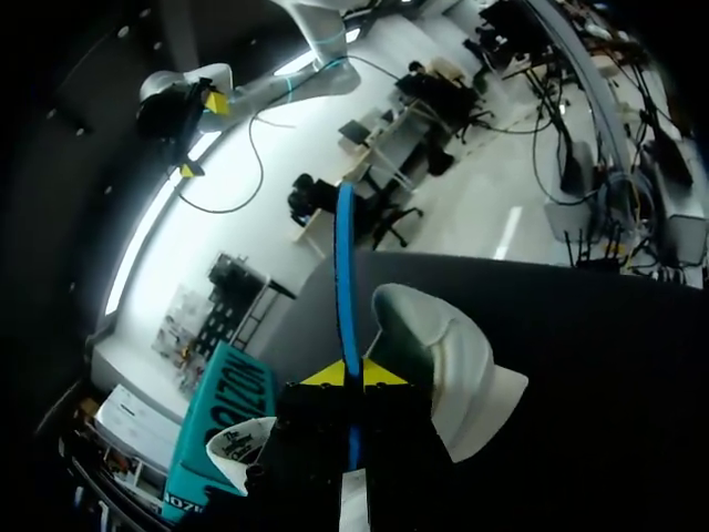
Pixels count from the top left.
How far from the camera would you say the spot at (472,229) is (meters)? 1.467 meters.
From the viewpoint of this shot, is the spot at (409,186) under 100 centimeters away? No.
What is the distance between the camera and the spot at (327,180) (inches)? 119.7 inches.
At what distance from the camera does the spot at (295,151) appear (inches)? 112.4 inches.
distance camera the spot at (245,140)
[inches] 103.4 inches.
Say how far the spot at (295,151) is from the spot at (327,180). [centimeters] 62.7 centimeters.
